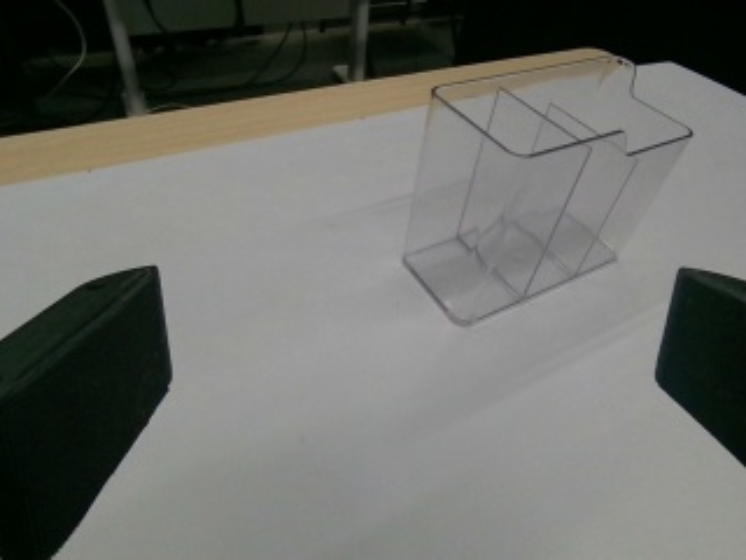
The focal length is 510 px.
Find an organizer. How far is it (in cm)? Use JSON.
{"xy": [549, 152], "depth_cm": 19.4}
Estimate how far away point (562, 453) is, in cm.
21.6
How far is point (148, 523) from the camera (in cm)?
18.2
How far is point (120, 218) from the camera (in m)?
0.294
